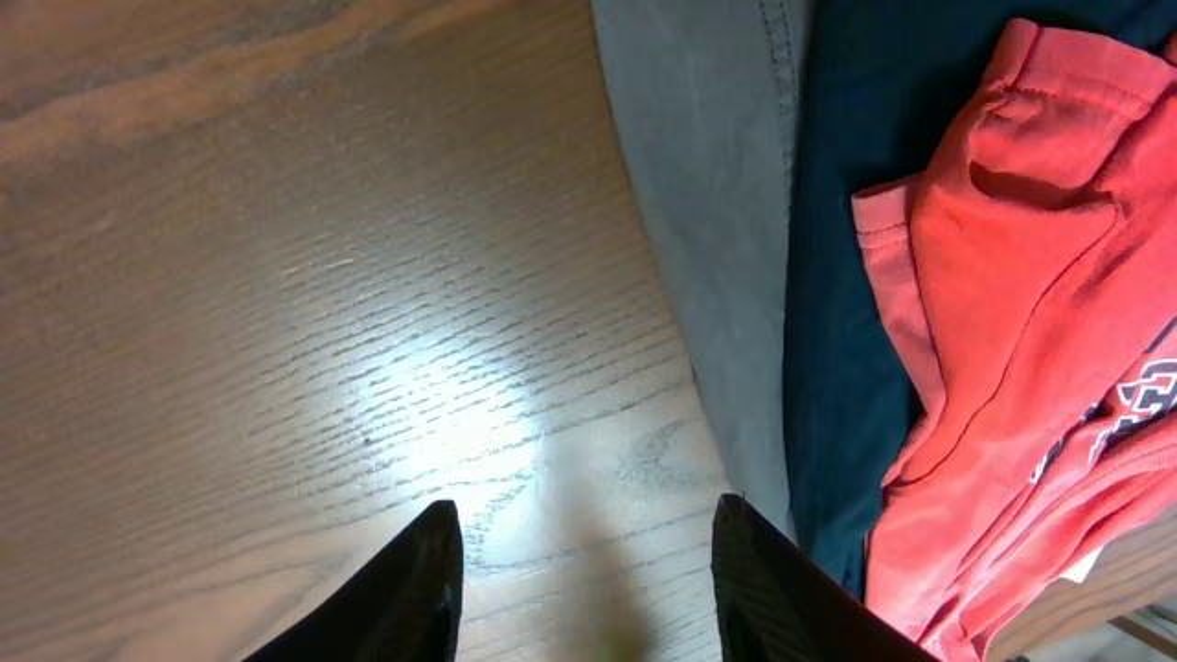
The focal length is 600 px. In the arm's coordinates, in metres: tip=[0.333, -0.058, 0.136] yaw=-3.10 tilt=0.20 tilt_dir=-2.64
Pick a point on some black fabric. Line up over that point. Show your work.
Black fabric: at (902, 52)
Going straight down, the gripper lands at: (517, 292)
Error right in the picture ≈ 0.119 m
Error up in the picture ≈ 0.084 m
Picture right, in the arm's axes = (cos(yaw), sin(yaw)) = (cos(-3.10), sin(-3.10)) = (-0.999, -0.042)
Picture up, in the arm's axes = (-sin(yaw), cos(yaw)) = (0.042, -0.999)
Move = error right · picture right + error up · picture up = 0.119 · (-0.999, -0.042) + 0.084 · (0.042, -0.999) = (-0.115, -0.089) m
Target = tip + move = (0.333, -0.058) + (-0.115, -0.089) = (0.218, -0.147) m
Length of the move = √((-0.115)² + (-0.089)²) = 0.145 m
Lined up already (within 0.02 m)? 0.145 ≥ 0.02, so no
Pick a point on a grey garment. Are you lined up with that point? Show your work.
Grey garment: at (701, 56)
Going straight down, the gripper lands at: (517, 292)
Error right in the picture ≈ 0.063 m
Error up in the picture ≈ 0.083 m
Picture right, in the arm's axes = (cos(yaw), sin(yaw)) = (cos(-3.10), sin(-3.10)) = (-0.999, -0.042)
Picture up, in the arm's axes = (-sin(yaw), cos(yaw)) = (0.042, -0.999)
Move = error right · picture right + error up · picture up = 0.063 · (-0.999, -0.042) + 0.083 · (0.042, -0.999) = (-0.059, -0.086) m
Target = tip + move = (0.333, -0.058) + (-0.059, -0.086) = (0.274, -0.144) m
Length of the move = √((-0.059)² + (-0.086)²) = 0.104 m
Lined up (within 0.02 m)? 0.104 ≥ 0.02, so no
